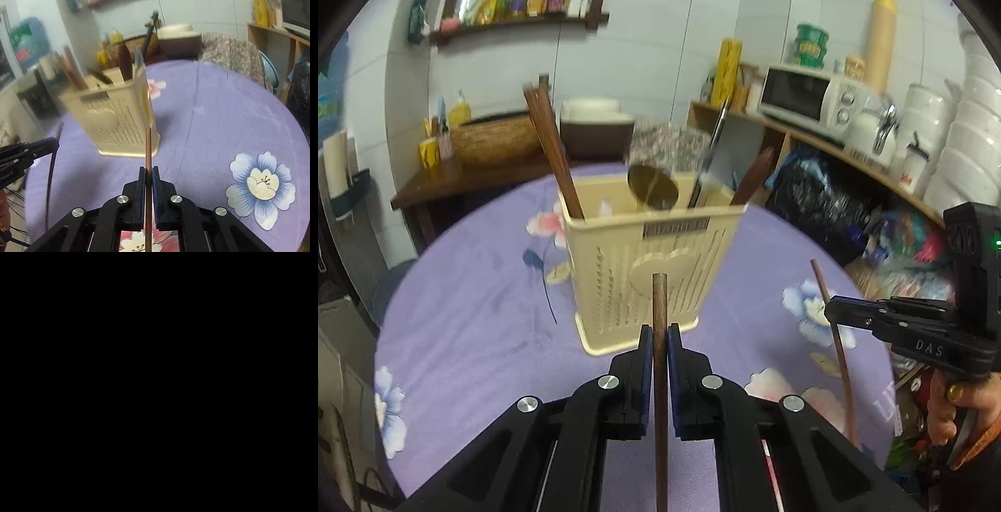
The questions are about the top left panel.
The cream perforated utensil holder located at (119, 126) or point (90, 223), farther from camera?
cream perforated utensil holder located at (119, 126)

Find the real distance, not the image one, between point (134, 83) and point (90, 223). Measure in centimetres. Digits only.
15.4

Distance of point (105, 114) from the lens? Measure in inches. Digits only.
8.2

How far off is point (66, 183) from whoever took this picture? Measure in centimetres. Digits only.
25.6

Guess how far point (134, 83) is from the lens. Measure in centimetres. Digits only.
17.1

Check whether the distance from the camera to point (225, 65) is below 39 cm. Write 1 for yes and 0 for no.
0

